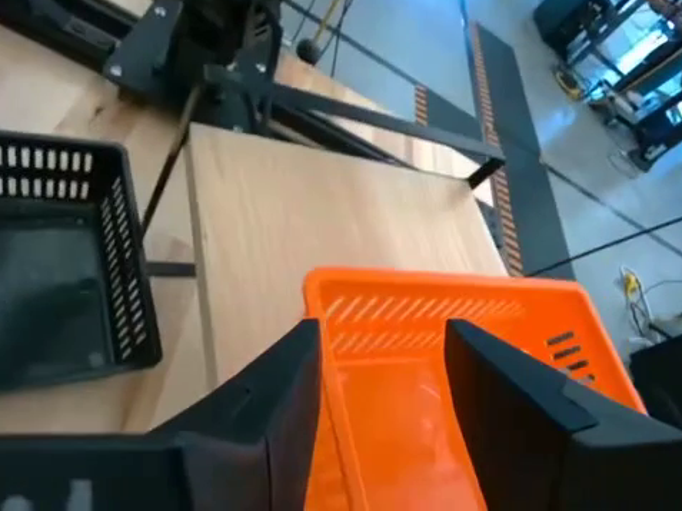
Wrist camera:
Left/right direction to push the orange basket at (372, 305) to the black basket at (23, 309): left.
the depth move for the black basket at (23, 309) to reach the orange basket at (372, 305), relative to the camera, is closer
